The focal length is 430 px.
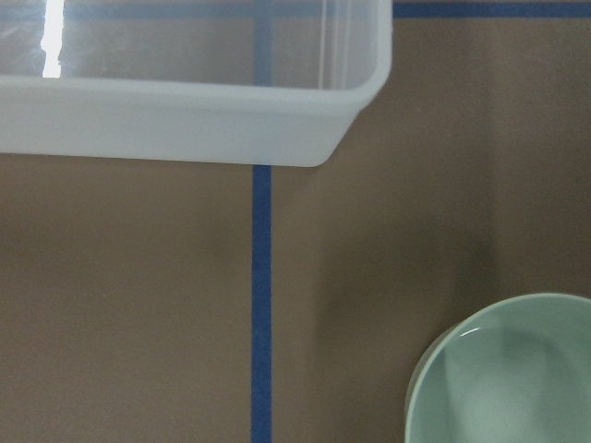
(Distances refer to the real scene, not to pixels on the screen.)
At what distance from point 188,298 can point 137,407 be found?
5.8cm

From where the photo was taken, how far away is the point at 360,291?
0.22m

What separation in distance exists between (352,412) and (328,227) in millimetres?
92

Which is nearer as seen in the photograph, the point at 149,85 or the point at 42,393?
the point at 149,85

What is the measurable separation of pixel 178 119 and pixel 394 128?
12.3 cm

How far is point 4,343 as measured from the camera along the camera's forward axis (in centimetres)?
21.5

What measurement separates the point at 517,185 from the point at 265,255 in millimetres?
139

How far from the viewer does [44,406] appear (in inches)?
8.30

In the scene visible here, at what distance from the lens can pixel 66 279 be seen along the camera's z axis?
0.22 metres

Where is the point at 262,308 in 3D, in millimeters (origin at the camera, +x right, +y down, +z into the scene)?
(-17, 43, 218)

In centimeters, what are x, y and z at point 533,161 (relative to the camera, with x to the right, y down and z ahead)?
(12.8, -3.4, 23.1)

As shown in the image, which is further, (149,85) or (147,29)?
(147,29)

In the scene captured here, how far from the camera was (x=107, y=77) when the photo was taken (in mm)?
238

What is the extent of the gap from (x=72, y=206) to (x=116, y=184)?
0.03m

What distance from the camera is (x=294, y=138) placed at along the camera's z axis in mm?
176

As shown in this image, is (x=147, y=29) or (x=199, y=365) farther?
(x=147, y=29)

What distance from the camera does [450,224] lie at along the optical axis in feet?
0.74

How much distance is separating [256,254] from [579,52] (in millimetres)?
214

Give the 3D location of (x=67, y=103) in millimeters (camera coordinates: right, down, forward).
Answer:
(-78, -41, 146)

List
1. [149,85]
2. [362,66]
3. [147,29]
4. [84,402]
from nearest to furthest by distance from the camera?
[149,85] < [362,66] < [84,402] < [147,29]

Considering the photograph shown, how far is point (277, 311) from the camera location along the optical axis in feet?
0.71

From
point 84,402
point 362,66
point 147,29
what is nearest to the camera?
point 362,66

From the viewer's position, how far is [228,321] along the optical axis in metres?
0.22
